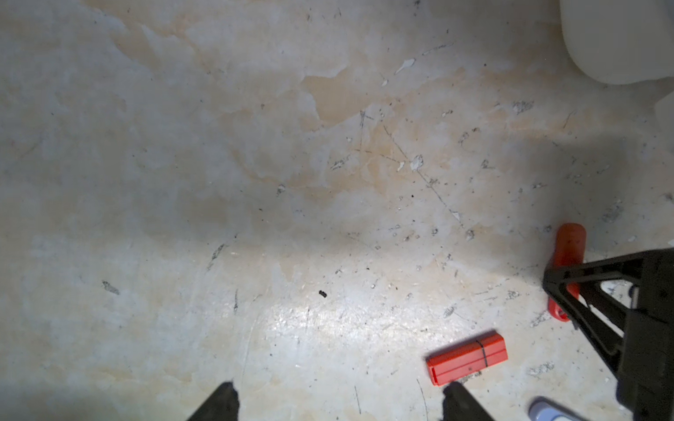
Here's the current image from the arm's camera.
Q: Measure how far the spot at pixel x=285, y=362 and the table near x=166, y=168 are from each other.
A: ~133 mm.
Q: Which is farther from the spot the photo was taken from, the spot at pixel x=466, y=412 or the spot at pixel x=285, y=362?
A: The spot at pixel x=285, y=362.
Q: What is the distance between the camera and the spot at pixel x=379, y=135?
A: ~184 mm.
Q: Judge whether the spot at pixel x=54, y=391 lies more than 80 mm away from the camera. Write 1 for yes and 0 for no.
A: 1
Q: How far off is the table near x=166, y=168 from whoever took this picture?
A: ~179 mm.
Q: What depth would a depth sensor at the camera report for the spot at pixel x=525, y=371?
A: ~202 mm.
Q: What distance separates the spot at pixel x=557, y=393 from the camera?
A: ~205 mm.
